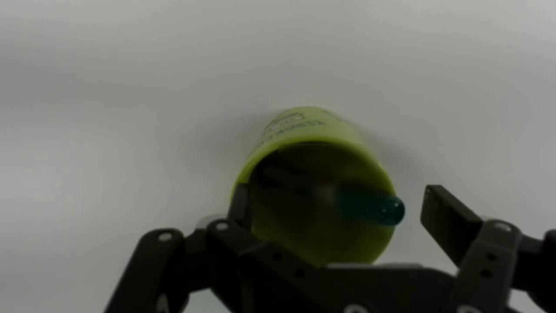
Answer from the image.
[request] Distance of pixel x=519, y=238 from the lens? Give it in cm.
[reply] 11.0cm
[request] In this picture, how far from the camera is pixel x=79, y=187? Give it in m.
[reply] 0.273m
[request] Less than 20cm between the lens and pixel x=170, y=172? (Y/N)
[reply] N
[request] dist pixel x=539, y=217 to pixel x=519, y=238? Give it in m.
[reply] 0.193m
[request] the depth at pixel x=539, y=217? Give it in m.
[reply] 0.256m
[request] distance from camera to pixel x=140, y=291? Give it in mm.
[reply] 84mm
